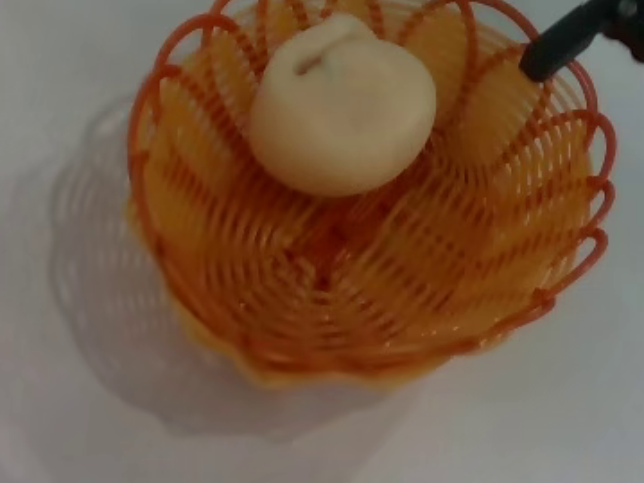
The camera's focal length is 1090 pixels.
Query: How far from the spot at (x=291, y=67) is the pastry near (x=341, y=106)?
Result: 1.9 centimeters.
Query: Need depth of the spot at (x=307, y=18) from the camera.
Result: 34.0 centimeters.
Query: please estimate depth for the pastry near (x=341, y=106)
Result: 31.2 centimeters.
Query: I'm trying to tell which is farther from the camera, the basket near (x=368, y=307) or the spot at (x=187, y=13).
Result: The spot at (x=187, y=13).
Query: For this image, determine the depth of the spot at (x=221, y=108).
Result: 32.0 centimeters.
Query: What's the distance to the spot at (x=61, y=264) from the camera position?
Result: 30.0 centimeters.
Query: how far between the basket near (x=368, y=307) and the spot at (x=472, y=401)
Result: 4.6 centimeters.
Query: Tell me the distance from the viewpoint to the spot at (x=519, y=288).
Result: 29.7 centimeters.
